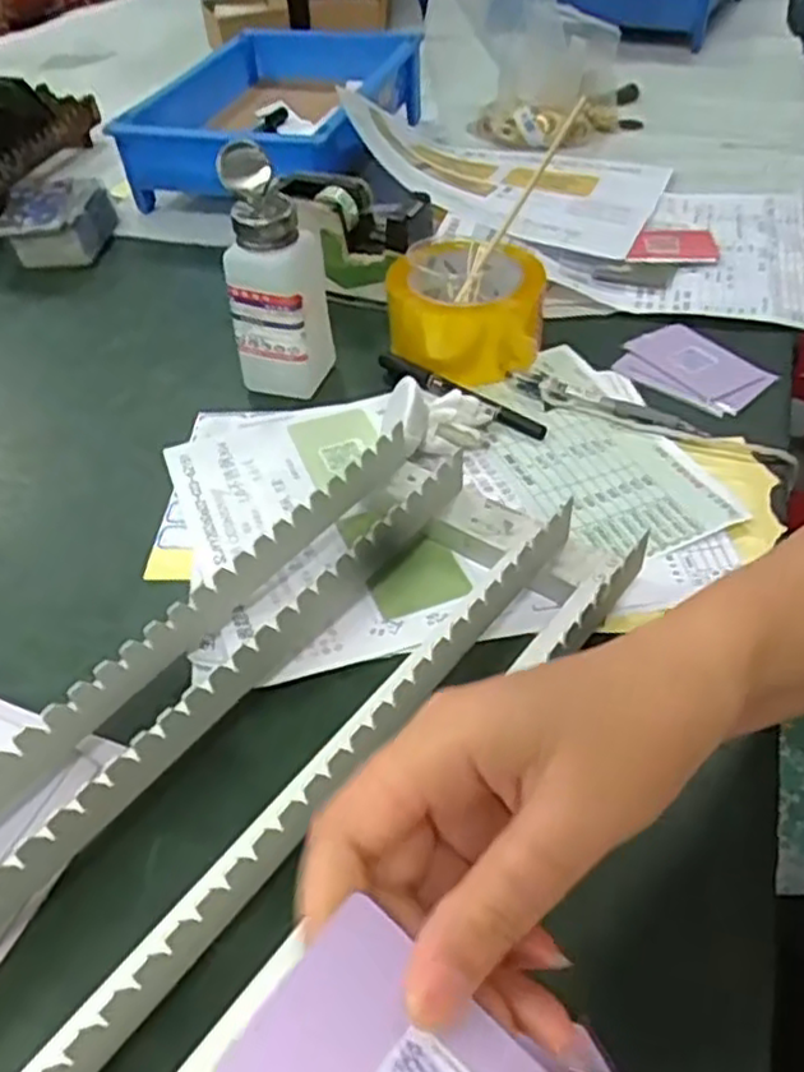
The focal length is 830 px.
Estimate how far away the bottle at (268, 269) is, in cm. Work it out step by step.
Endpoints: (258, 145), (293, 400)
Real size ≈ 16.9 cm
Size in pixels = √((293 − 258)² + (400 − 145)²) = 257 px
Depth = focal length × real size / size in pixels = 830 × 16.9 / 257 = 54.6 cm
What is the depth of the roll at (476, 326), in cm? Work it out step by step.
Endpoints: (387, 313), (542, 313)
Real size ≈ 11.2 cm
Size in pixels = 542 − 387 = 155 px
Depth = focal length × real size / size in pixels = 830 × 11.2 / 155 = 60.0 cm
